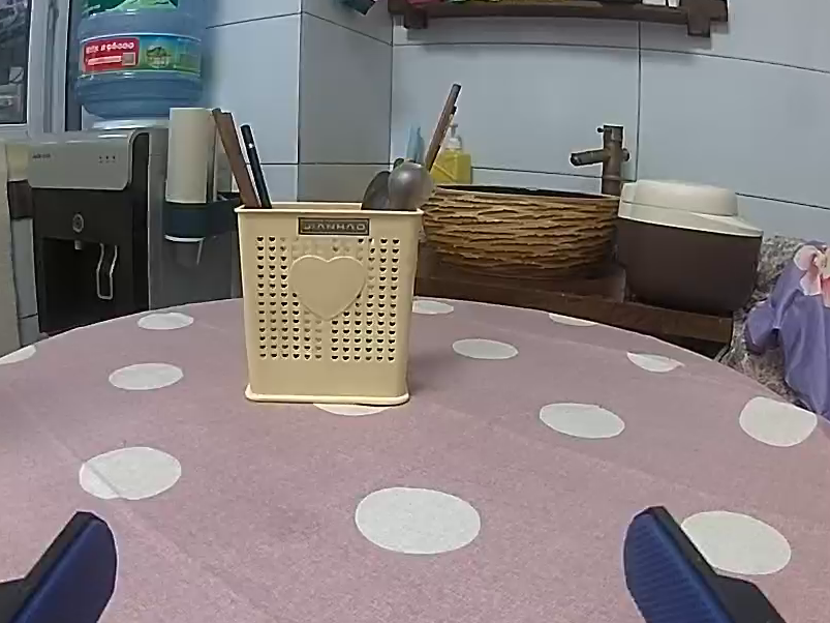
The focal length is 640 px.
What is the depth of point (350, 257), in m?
0.475
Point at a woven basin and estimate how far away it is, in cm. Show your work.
Pixel: (477, 227)
Endpoints: (515, 273), (522, 189)
Apparent span = √((522 − 515)² + (273 − 189)²) = 84 px
Physical span ≈ 13.7 cm
Depth = focal length × physical span ÷ apparent span = 640 × 13.7 ÷ 84 = 104.4 cm
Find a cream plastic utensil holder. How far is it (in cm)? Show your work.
Pixel: (328, 274)
Endpoints: (243, 300), (411, 305)
Apparent span = √((411 − 243)² + (305 − 300)²) = 168 px
Physical span ≈ 13.0 cm
Depth = focal length × physical span ÷ apparent span = 640 × 13.0 ÷ 168 = 49.5 cm
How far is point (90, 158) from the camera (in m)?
1.027
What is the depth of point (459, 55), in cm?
137.6
